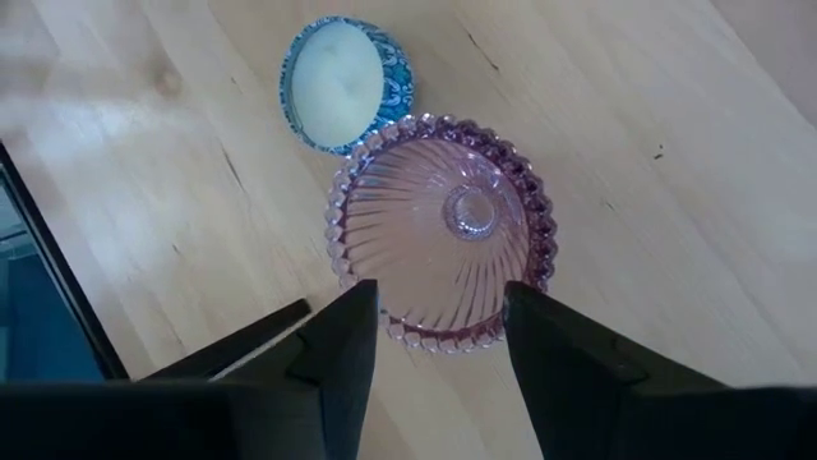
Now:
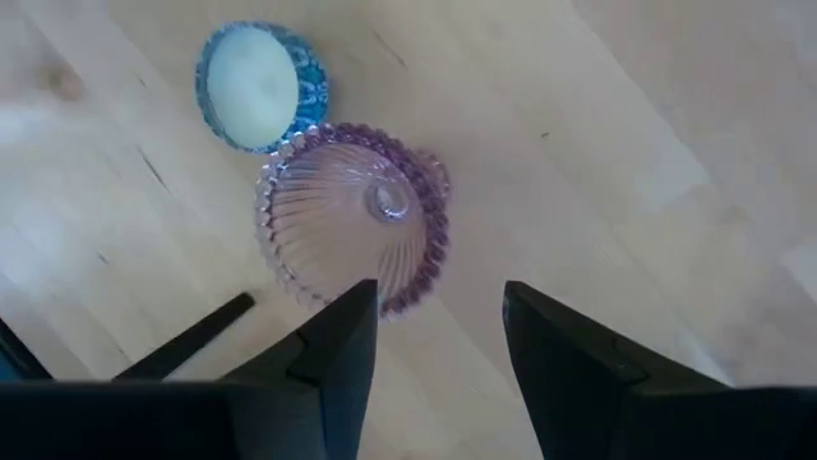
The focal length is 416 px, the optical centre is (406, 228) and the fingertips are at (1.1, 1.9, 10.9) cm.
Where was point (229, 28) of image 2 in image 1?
[320, 23]
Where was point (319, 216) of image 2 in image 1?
[395, 220]
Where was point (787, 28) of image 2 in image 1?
out of view
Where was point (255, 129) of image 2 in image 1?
[334, 128]
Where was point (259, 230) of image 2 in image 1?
[329, 227]
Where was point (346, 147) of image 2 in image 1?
[440, 145]
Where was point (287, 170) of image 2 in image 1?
[371, 164]
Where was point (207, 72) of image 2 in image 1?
[293, 67]
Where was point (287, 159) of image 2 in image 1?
[374, 151]
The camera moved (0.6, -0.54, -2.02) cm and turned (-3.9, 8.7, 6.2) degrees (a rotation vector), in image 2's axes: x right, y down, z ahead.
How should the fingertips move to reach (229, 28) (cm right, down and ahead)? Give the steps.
In image 1: (320, 23)
Lens distortion: small
Corrected for the turn = (320, 23) rotated by (3.9, -8.7, -6.2) degrees = (221, -10)
Parallax in y = -10 - 28 = -38 px
Pixels from centre = -10 - 228 = -238 px
Depth = (focal length * move down - pixels from centre * move ahead) / parallax = (416 * (-0.54) - (-238) * (-2.02)) / (-38) = (-224.64 - 480.76) / (-38) = -705.4 / (-38) = 18.6 cm
Right of the camera = (x - centre x) * depth / focal length = (229 - 406) * 18.6 / 416 = -7.9 cm
Down from the camera = (y - centre y) * depth / focal length = (28 - 228) * 18.6 / 416 = -8.9 cm
Offset = (right, down, depth) - fingertips = (-7.9, -8.9, 18.6) - (1.1, 1.9, 10.9) = (-9.0, -10.8, 7.7) cm
Is that point where the fingertips would close? no
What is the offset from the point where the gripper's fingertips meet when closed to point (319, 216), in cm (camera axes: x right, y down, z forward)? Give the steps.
In image 1: (395, 220)
Lens distortion: small
Corrected for the turn = (395, 220) rotated by (3.9, -8.7, -6.2) degrees = (329, 196)
Parallax in y = 196 - 216 = -20 px
Pixels from centre = 196 - 228 = -32 px
Depth = (focal length * move down - pixels from centre * move ahead) / parallax = (416 * (-0.54) - (-32) * (-2.02)) / (-20) = (-224.64 - 64.64) / (-20) = -289.28 / (-20) = 14.5 cm
Right of the camera = (x - centre x) * depth / focal length = (319 - 406) * 14.5 / 416 = -3.0 cm
Down from the camera = (y - centre y) * depth / focal length = (216 - 228) * 14.5 / 416 = -0.4 cm
Offset = (right, down, depth) - fingertips = (-3.0, -0.4, 14.5) - (1.1, 1.9, 10.9) = (-4.1, -2.3, 3.6) cm
Is that point where the fingertips would close? no
